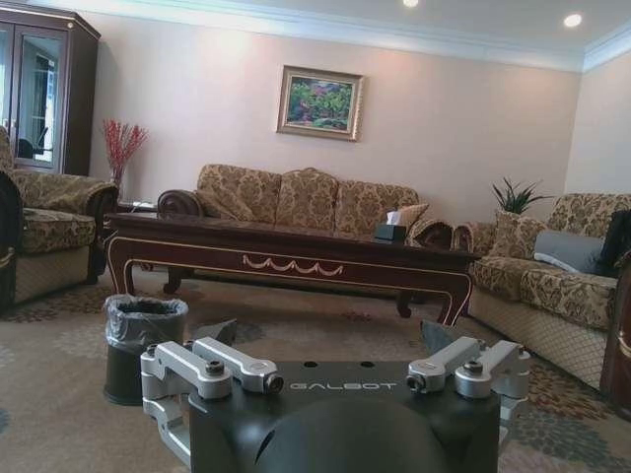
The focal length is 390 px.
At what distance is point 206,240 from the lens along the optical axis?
5.652ft

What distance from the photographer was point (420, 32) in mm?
3764

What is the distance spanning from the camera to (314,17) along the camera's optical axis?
12.215 ft

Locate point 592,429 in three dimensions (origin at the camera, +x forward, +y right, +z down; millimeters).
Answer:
(1271, 934, 633)

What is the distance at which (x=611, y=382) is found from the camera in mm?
1412

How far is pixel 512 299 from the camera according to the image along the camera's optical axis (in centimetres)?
208.2

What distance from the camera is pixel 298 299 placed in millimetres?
2688

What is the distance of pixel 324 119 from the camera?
379.1 cm

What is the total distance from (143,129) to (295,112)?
1.493 meters

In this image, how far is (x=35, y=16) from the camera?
10.606 feet

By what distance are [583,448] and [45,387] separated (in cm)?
162.4

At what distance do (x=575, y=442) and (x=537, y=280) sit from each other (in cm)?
84.5

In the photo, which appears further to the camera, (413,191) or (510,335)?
(413,191)

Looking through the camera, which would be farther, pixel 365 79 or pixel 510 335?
pixel 365 79

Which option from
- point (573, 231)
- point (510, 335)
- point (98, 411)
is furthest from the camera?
point (573, 231)

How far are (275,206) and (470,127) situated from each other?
6.915 ft

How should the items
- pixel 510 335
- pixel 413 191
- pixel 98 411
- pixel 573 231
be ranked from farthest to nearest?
pixel 413 191, pixel 573 231, pixel 510 335, pixel 98 411

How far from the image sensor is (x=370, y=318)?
93.41 inches

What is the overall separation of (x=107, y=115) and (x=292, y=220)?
2.105 metres

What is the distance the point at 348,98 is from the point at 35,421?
3.519 meters

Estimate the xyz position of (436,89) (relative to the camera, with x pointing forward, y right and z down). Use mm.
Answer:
(3808, 1243, -1487)

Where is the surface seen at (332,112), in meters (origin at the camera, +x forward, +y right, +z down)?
(3.787, 0.215, -1.240)

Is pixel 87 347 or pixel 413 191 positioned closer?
pixel 87 347
